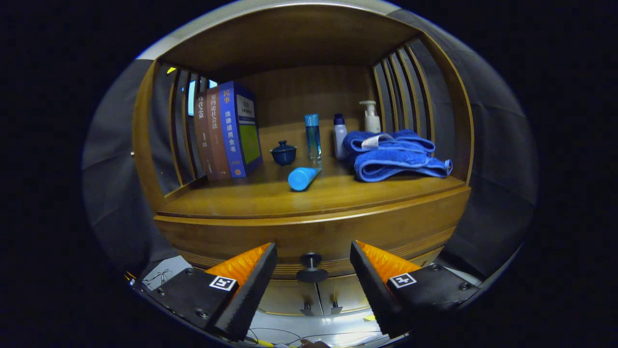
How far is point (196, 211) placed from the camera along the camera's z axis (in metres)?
0.178

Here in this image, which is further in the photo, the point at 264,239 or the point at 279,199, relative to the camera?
the point at 279,199

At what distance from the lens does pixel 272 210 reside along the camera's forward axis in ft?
0.584

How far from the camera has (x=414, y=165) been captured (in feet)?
0.668

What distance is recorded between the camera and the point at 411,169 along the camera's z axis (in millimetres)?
210

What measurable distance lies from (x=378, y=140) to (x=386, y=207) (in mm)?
140

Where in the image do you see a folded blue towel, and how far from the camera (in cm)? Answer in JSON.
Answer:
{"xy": [393, 155], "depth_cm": 21.3}

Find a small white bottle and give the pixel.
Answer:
(340, 135)

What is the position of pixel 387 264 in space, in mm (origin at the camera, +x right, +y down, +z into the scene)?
(53, 68, 88)

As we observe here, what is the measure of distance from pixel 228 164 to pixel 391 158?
0.342 metres

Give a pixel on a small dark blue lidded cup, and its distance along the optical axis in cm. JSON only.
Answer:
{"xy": [283, 152], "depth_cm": 38.3}

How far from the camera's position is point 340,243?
15.6 cm

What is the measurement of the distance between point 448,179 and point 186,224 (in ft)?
1.338

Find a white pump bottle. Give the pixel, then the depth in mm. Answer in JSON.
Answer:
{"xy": [371, 116], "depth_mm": 394}

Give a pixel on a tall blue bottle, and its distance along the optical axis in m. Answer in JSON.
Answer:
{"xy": [313, 137], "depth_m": 0.399}

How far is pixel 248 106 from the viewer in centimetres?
38.0

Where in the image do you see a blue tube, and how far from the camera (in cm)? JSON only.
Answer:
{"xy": [302, 177], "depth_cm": 22.6}

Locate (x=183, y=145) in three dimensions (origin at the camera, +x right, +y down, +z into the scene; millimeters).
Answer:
(-294, -90, 261)

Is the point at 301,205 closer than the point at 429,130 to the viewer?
Yes

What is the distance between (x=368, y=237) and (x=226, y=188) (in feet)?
0.870

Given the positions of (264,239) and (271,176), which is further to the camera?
(271,176)

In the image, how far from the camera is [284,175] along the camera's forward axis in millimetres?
323

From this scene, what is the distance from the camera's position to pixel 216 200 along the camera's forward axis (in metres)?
0.220
